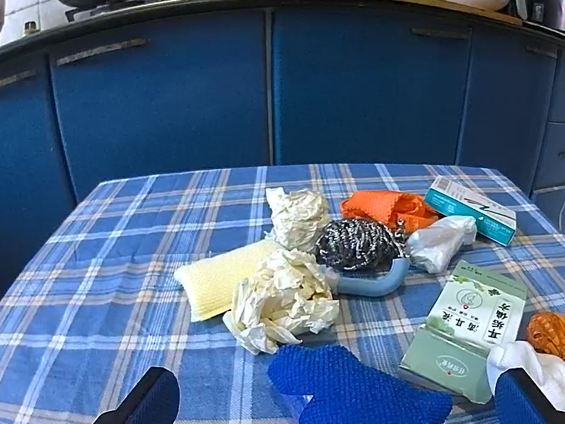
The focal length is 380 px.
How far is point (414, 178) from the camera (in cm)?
45.9
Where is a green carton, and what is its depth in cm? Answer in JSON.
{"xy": [467, 327], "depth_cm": 21.7}
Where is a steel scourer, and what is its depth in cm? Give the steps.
Position in the image: (359, 243)
Edge pixels: (316, 243), (404, 248)
Size in the image = sqrt((404 - 316)**2 + (248 - 243)**2) = 88 px
Actual size ~ 6.7 cm
Distance = focal length * actual size / size in the image = 380 * 6.7 / 88 = 28.9 cm
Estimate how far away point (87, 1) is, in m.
0.511
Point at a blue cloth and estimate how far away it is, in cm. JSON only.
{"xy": [355, 404], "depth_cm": 16.5}
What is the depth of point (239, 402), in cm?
19.9
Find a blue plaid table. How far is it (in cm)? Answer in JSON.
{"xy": [115, 333], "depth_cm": 23.5}
